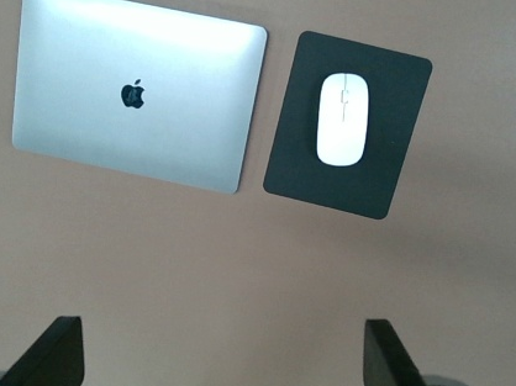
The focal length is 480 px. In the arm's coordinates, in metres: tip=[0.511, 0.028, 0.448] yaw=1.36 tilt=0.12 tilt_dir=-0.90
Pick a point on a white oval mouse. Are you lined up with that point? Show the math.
White oval mouse: at (342, 119)
Where the gripper would land: (272, 147)
Error right in the image ≈ 0.085 m
Error up in the image ≈ 0.038 m
Image right, in the arm's axes = (cos(yaw), sin(yaw)) = (cos(1.36), sin(1.36)) = (0.209, 0.978)
Image up, in the arm's axes = (-sin(yaw), cos(yaw)) = (-0.978, 0.209)
Move = error right × image right + error up × image up = 0.085 × (0.209, 0.978) + 0.038 × (-0.978, 0.209) = (-0.019, 0.091) m
Target = tip + move = (0.511, 0.028) + (-0.019, 0.091) = (0.492, 0.119) m
Distance to move = √((-0.019)² + 0.091²) = 0.093 m
Lined up (within 0.02 m)? 0.093 ≥ 0.02, so no
